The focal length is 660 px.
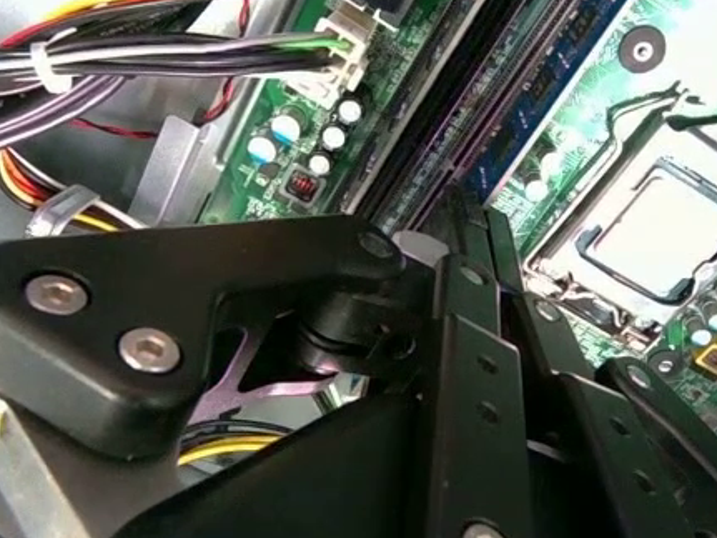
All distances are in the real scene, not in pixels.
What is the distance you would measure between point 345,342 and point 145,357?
0.04m

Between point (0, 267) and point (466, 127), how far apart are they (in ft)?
0.42

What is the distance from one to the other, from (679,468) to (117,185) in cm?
19.0

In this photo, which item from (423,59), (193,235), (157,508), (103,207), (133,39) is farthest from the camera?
(103,207)

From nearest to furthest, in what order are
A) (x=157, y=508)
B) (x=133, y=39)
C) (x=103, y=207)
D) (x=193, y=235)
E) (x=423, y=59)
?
(x=157, y=508), (x=193, y=235), (x=133, y=39), (x=423, y=59), (x=103, y=207)

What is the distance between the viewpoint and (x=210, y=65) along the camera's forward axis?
0.14 meters

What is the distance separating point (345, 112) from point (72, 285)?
108 mm

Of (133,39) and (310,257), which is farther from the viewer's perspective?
(133,39)

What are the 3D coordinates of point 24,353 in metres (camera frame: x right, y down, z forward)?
(-0.035, 0.009, 0.072)

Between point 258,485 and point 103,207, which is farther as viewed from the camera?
point 103,207

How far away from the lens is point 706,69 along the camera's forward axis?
164 millimetres

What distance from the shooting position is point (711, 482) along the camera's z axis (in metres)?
0.10

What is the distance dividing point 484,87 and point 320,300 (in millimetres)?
92

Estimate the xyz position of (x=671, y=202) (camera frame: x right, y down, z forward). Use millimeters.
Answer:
(88, -19, 179)

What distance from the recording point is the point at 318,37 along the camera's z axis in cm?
14.8

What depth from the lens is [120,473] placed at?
0.07 meters

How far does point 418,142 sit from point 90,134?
4.22 inches

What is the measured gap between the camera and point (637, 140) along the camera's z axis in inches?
6.86

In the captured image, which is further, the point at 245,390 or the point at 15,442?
the point at 245,390

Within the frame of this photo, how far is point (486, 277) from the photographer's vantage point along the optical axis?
12.6cm

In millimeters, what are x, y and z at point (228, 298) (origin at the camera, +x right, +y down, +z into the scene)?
(-17, 4, 91)

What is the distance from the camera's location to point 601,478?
0.272 ft

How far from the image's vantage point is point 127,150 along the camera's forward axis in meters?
0.22
